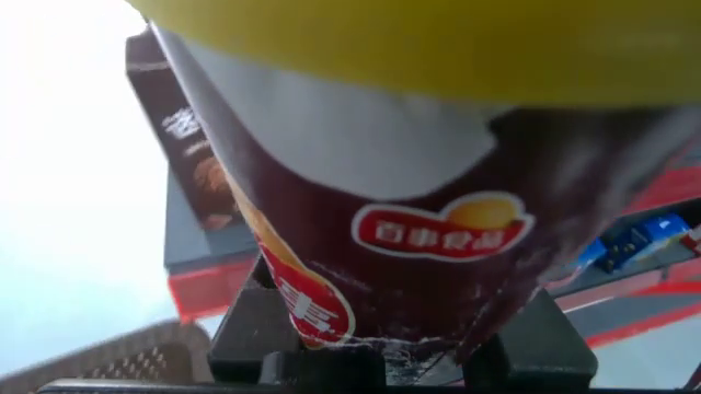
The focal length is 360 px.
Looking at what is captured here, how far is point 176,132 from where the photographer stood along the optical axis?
16.2cm

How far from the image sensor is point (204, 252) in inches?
9.43

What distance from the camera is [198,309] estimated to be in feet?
0.79

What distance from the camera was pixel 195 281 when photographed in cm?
23.8

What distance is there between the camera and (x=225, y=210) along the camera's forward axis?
8.58 inches

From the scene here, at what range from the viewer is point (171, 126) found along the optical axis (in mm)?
159

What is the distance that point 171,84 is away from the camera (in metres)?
0.15

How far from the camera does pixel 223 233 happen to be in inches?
9.32
